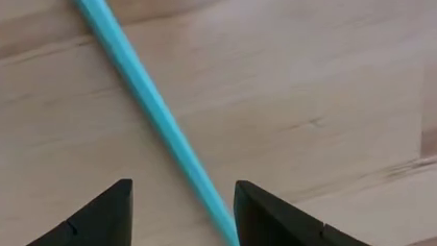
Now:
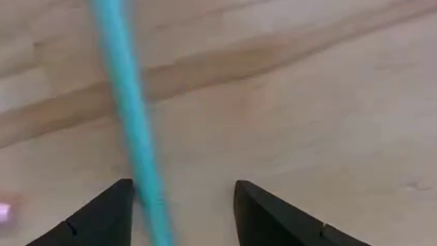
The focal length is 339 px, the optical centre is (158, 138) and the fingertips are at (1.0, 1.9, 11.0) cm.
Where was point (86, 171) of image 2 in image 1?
[21, 104]
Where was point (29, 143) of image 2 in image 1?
out of view
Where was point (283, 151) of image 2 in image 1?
[201, 89]
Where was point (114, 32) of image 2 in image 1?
out of view
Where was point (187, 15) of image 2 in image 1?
out of view
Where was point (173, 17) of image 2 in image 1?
out of view
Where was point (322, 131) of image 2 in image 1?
[236, 71]
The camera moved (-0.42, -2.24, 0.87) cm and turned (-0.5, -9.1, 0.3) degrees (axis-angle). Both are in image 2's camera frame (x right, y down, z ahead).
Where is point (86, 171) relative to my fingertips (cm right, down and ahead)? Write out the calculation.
In image 1: (21, 104)
Lens distortion: small
Corrected for the turn = (21, 104) rotated by (0.5, 9.1, -0.3) degrees = (80, 103)
Parallax in y = 103 - 171 = -68 px
Pixels from centre = 103 - 138 = -35 px
Depth = (focal length * move down - pixels from centre * move ahead) / parallax = (339 * (-2.24) - (-35) * 0.87) / (-68) = (-759.36 - (-30.45)) / (-68) = -728.91 / (-68) = 10.7 cm
Right of the camera = (x - centre x) * depth / focal length = (86 - 158) * 10.7 / 339 = -2.3 cm
Down from the camera = (y - centre y) * depth / focal length = (171 - 138) * 10.7 / 339 = 1.0 cm
From the fingertips = (right, down, depth) - fingertips = (-2.3, 1.0, 10.7) - (1.0, 1.9, 11.0) = (-3.3, -0.9, -0.3) cm
If I closed now, would that point be between the fingertips? maybe
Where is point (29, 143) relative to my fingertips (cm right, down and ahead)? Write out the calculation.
In image 1: out of view, so can't triangulate
Depth ≈ 10.3 cm
Right of the camera = (x - centre x) * depth / focal length = (29 - 158) * 10.3 / 339 = -3.9 cm
Down from the camera = (y - centre y) * depth / focal length = (143 - 138) * 10.3 / 339 = 0.2 cm
From the fingertips = (right, down, depth) - fingertips = (-3.9, 0.2, 10.3) - (1.0, 1.9, 11.0) = (-4.9, -1.7, -0.7) cm
If I closed now, would that point be between the fingertips? no
